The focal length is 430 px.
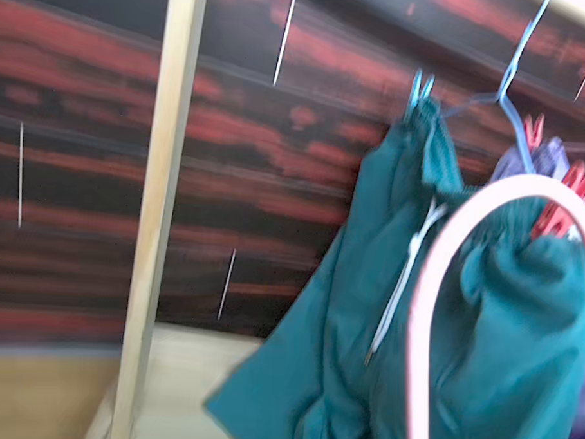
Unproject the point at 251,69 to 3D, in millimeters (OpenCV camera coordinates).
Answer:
(-39, -159, 521)

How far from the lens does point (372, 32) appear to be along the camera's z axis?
0.516m

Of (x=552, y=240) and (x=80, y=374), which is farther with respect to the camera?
(x=80, y=374)

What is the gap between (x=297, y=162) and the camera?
579 millimetres

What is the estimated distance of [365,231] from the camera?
0.519m

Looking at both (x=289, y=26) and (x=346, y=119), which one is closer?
(x=289, y=26)

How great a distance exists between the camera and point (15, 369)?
592 millimetres

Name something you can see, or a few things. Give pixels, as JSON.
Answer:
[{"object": "pink hanger", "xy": [524, 184]}]

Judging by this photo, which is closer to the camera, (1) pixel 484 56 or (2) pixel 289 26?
(2) pixel 289 26

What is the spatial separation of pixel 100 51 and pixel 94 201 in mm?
158

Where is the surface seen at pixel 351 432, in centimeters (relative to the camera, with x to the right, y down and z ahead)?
(6.6, 21.4, 45.8)

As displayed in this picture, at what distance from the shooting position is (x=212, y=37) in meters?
0.502

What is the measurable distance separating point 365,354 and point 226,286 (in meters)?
0.262

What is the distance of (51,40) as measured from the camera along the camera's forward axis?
489 mm

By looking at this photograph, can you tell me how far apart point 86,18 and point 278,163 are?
9.06 inches

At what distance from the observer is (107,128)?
532 millimetres

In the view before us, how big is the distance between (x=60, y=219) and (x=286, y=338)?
0.289 meters

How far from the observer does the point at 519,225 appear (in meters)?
0.282
